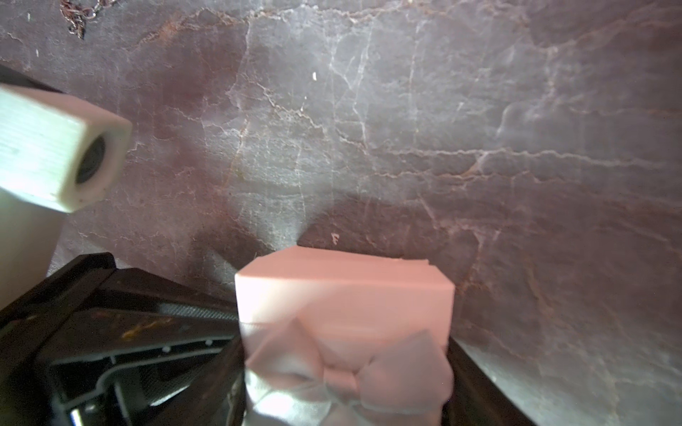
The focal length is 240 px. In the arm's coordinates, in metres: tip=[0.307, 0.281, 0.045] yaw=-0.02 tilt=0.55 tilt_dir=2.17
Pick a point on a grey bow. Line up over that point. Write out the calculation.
Grey bow: pixel (342, 369)
Spot straight below the gripper: (338, 344)
Error right in the image: about 0.008 m
Error up in the image: about 0.004 m
Image right, in the arm's axes = (cos(yaw), sin(yaw)) = (cos(-0.02), sin(-0.02)) = (1.000, -0.020)
Image up, in the arm's axes = (-sin(yaw), cos(yaw)) = (0.020, 1.000)
Move = error right * image right + error up * image up = 0.008 * (1.000, -0.020) + 0.004 * (0.020, 1.000) = (0.008, 0.004) m
New position = tip + move = (0.307, 0.281) + (0.008, 0.004) = (0.315, 0.285) m
Length of the move = sqrt(0.008^2 + 0.004^2) = 0.009 m
Lined up already (within 0.02 m)? 0.009 < 0.02, so yes
